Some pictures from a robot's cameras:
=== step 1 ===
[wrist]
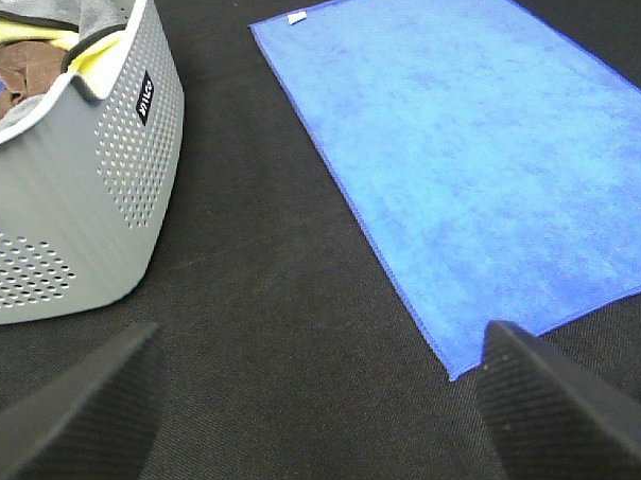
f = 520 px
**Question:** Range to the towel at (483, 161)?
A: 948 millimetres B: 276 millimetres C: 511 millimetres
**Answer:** C

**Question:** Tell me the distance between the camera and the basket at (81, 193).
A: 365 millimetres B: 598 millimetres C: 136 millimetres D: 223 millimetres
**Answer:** A

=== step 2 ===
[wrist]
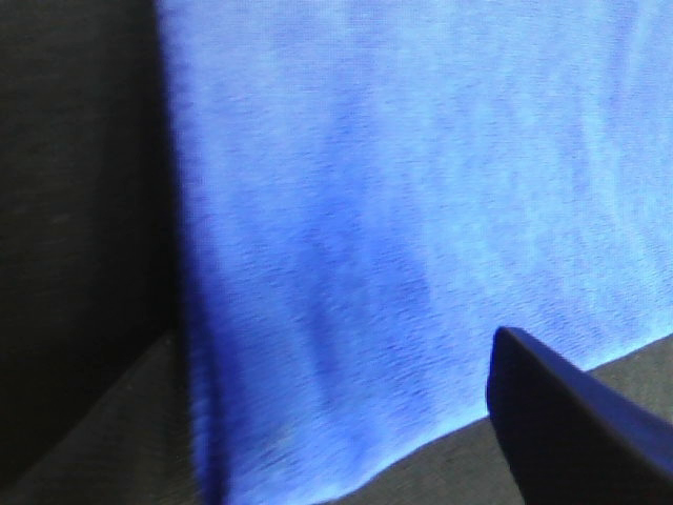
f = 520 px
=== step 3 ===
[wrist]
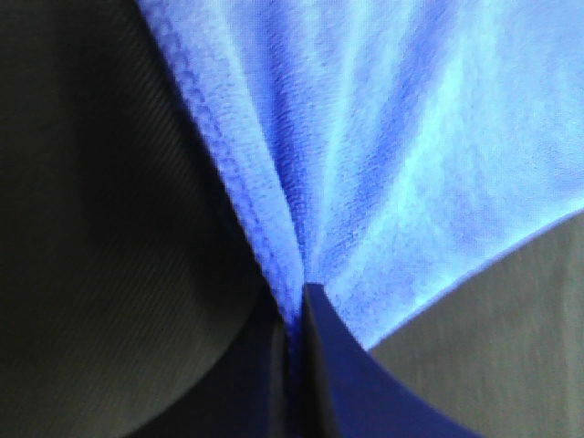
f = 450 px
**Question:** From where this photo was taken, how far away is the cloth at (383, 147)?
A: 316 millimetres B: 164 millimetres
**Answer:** B

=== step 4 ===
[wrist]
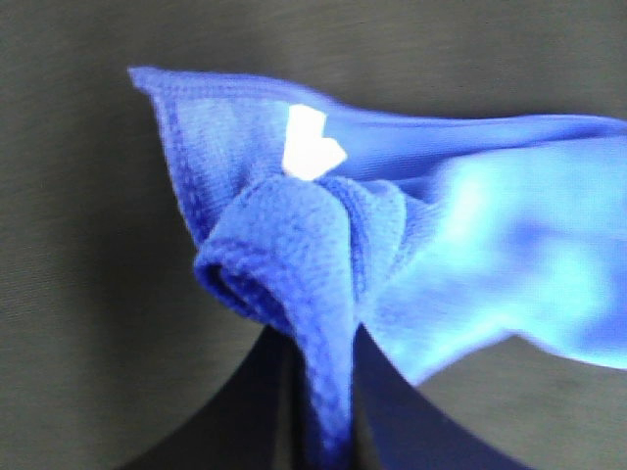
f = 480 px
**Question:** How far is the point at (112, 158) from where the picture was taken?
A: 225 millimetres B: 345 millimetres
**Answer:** A

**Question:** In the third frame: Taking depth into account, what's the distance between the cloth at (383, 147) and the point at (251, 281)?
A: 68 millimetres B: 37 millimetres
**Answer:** A

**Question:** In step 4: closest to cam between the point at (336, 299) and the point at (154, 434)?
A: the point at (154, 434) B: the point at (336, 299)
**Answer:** B

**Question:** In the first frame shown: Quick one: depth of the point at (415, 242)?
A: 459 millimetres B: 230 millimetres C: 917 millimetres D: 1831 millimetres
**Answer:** A

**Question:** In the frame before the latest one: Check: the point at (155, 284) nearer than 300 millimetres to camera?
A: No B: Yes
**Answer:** B

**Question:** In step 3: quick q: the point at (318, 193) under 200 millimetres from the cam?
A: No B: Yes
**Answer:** B

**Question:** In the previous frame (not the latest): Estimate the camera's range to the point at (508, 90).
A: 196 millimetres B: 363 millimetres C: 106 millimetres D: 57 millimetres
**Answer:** A

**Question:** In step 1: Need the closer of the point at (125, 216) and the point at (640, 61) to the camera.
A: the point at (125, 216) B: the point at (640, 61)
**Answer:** A

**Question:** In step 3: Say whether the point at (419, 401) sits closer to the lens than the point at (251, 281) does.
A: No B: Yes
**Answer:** B

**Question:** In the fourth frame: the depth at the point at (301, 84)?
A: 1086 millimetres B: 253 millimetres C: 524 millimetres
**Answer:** B

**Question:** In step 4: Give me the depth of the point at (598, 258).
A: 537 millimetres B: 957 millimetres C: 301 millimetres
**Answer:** C

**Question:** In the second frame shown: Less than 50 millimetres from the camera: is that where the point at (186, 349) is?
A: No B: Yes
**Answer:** A

